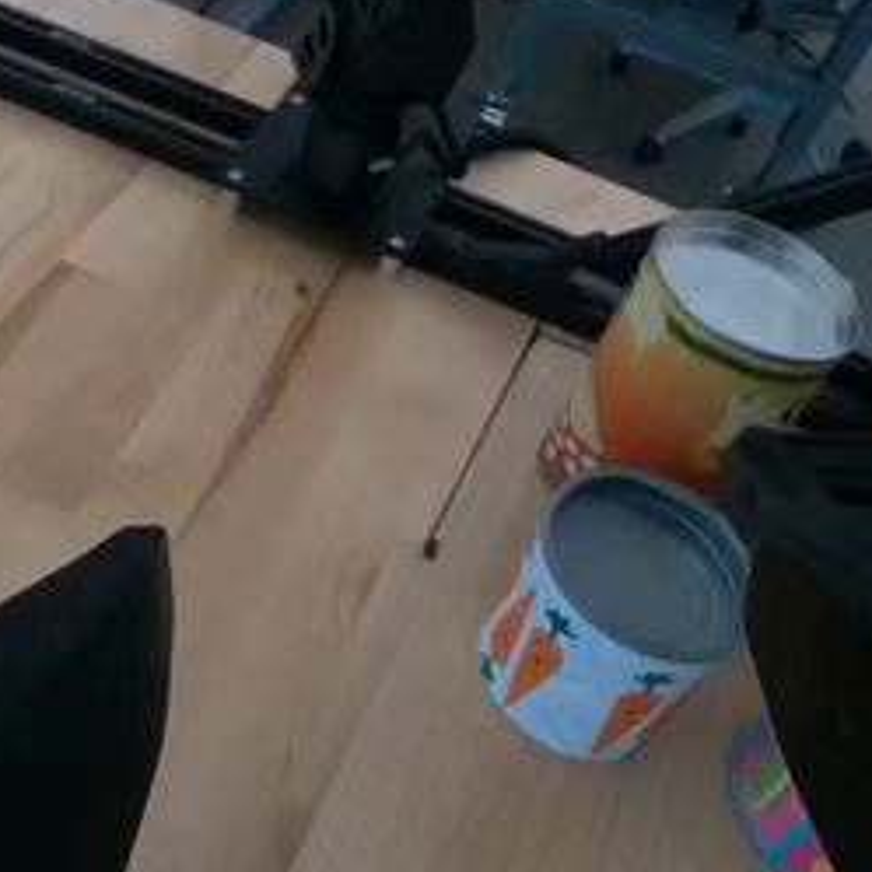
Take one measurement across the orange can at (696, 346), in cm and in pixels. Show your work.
Physical size ≈ 6.1 cm
Edge pixels: (620, 306), (799, 402)
Size in pixels = sqrt((799 - 620)^2 + (402 - 306)^2) = 203 px
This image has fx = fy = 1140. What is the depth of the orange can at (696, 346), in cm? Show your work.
Distance from the camera = focal length * physical size / size in pixels = 1140 * 6.1 / 203 = 34.3 cm
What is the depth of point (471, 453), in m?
0.587
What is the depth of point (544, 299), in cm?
71.8
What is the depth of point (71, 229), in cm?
66.6
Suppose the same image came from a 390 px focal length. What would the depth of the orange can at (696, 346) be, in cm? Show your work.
Distance from the camera = focal length * physical size / size in pixels = 390 * 6.1 / 203 = 11.7 cm
